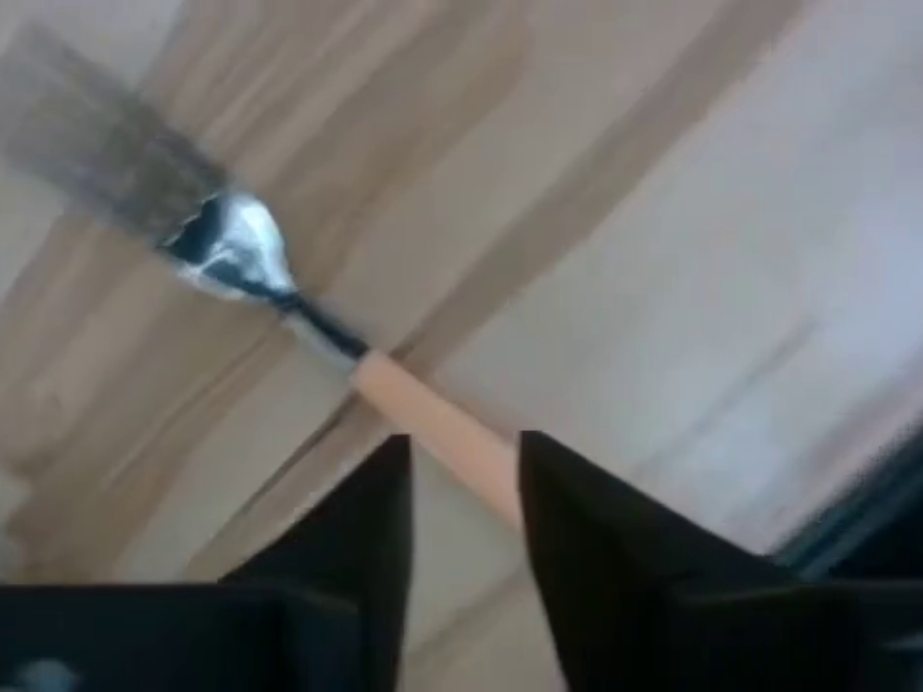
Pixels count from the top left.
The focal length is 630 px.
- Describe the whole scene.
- A utensil with a shiny metal neck and a peach-orange handle lies diagonally on a surface with wood grain, and its wide head is blurred. Two dark gripper fingers reach in from the bottom, on either side of the handle. Something dark sits at the lower right edge.
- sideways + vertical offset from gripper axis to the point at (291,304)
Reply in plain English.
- The planar move that aligns the end effector with the point at (291,304) is 3.9 centimetres left and 1.4 centimetres up.
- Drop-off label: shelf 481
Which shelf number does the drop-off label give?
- Shelf 481
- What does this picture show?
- It is a blurry close view of dark gripper fingers around the handle of a metal utensil on a wood-grain surface.
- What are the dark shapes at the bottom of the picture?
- They are the two fingers of a gripper.
